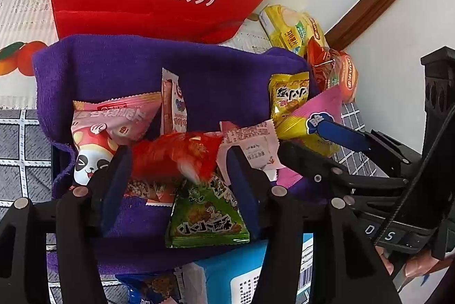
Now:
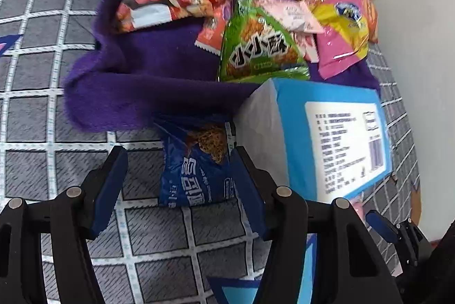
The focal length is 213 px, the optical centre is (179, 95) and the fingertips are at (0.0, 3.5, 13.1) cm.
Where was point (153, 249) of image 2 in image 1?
out of view
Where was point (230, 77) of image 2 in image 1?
[178, 237]
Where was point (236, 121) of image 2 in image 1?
[183, 268]
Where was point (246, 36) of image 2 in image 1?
[193, 219]
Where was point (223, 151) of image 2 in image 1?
[173, 286]
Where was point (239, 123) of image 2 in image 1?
[184, 268]
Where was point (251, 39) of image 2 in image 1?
[197, 223]
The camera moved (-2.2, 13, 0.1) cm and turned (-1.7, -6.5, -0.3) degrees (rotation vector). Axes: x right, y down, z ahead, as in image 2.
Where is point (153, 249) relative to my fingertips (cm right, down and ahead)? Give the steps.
Match in image 1: out of view, so can't triangulate
Depth by eye ≈ 10.8 cm
Right of the camera ≈ -1.6 cm
Down from the camera ≈ 9.7 cm
From the fingertips = (right, down, depth) - fingertips = (-1.6, 9.7, 10.8) - (0.0, 3.5, 13.1) = (-1.6, 6.2, -2.3) cm
If I closed now, would that point be between the fingertips? no
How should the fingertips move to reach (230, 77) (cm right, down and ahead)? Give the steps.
Match in image 1: (178, 237)
Lens distortion: too large to triangulate
Depth by eye ≈ 15.4 cm
Right of the camera = (x - centre x) * depth / focal length = (230 - 179) * 15.4 / 213 = 3.7 cm
Down from the camera = (y - centre y) * depth / focal length = (77 - 95) * 15.4 / 213 = -1.3 cm
From the fingertips = (right, down, depth) - fingertips = (3.7, -1.3, 15.4) - (0.0, 3.5, 13.1) = (3.7, -4.8, 2.3) cm
If I closed now, would that point be between the fingertips? no
